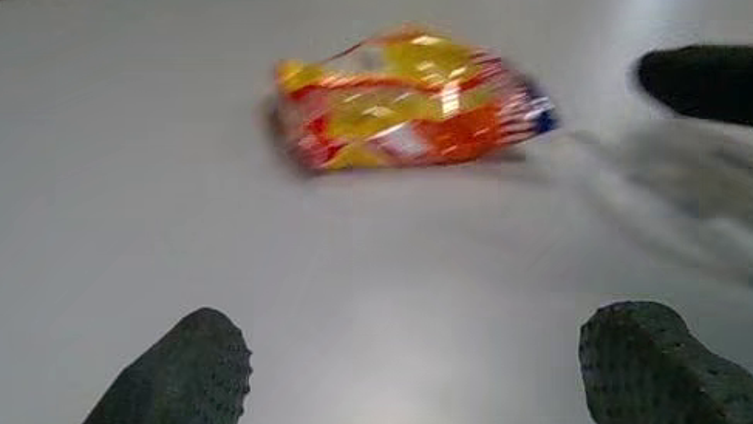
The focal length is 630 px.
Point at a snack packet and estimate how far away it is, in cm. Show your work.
Position in the image: (412, 98)
Endpoints: (278, 105), (537, 88)
Apparent size = √((537 - 278)² + (105 - 88)²) = 260 px
True size ≈ 12.4 cm
Distance from the camera = focal length × true size / apparent size = 630 × 12.4 / 260 = 30.0 cm
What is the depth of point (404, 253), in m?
0.236
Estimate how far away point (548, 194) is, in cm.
27.3
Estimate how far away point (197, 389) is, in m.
0.078
